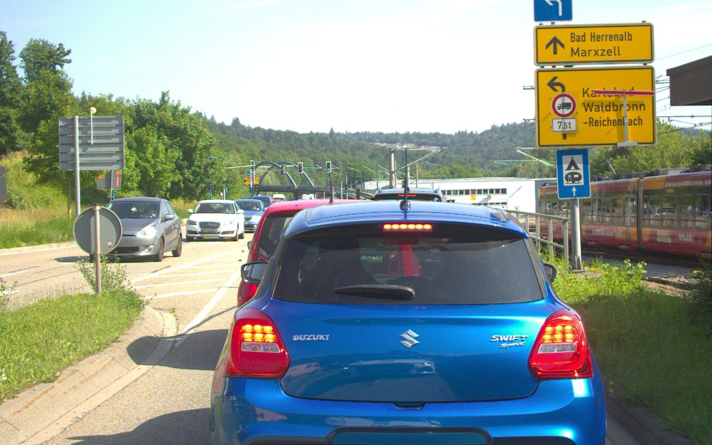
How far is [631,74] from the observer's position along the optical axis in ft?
62.6

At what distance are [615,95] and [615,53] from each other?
612 mm

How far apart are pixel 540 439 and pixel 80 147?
56.9m

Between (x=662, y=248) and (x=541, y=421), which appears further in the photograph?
(x=662, y=248)

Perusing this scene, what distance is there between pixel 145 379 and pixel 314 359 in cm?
560

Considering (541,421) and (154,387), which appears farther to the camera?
(154,387)

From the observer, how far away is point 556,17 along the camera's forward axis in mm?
19165

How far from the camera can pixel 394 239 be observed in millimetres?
5551

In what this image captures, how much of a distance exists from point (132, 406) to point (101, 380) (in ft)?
2.90

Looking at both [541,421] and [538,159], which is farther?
[538,159]

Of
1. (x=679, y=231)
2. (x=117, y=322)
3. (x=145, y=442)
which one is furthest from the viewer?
(x=679, y=231)

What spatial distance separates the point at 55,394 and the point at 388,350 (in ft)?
14.4

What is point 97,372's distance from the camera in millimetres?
10154

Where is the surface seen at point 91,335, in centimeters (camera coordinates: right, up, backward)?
(-242, -107, -1175)

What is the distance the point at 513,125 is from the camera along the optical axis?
19244mm

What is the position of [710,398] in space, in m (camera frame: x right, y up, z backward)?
(2.25, -1.13, -7.99)

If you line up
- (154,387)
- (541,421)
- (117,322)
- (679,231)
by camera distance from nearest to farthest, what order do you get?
(541,421)
(154,387)
(117,322)
(679,231)

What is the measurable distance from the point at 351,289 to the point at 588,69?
43.8 ft

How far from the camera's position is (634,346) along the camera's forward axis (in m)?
11.0

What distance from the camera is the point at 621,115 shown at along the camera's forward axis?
19102 millimetres

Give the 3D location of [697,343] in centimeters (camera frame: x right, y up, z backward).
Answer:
(298, -108, -1099)

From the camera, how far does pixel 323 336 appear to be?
528 cm

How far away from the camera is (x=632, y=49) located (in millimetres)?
19072
